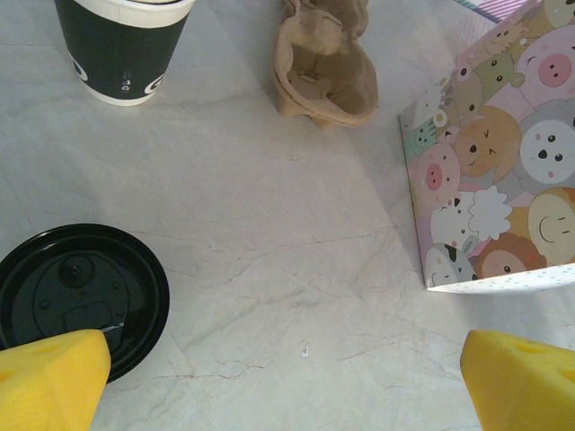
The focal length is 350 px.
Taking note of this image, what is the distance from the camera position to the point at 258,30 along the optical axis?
364 millimetres

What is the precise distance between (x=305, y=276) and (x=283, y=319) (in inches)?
1.61

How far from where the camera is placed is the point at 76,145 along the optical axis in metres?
0.249

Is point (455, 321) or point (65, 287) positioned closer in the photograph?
point (65, 287)

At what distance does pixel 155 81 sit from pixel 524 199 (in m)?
0.296

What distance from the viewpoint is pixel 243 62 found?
0.340 meters

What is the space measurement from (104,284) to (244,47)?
259 mm

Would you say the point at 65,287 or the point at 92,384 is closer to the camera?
the point at 92,384

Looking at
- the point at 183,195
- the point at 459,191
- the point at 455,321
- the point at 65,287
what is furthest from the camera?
the point at 455,321

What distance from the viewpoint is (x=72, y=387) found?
7.9 centimetres

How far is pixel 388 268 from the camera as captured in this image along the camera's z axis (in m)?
0.338

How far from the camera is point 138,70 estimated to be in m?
0.233

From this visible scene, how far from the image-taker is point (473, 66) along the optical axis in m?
0.329

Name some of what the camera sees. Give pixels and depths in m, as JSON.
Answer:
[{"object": "loose black lid", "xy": [76, 296], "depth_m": 0.205}]

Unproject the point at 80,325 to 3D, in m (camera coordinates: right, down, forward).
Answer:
(-0.115, 0.062, 0.199)

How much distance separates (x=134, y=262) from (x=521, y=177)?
294 millimetres

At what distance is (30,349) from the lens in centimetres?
7.8

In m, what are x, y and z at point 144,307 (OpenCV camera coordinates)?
(-0.085, 0.056, 0.216)
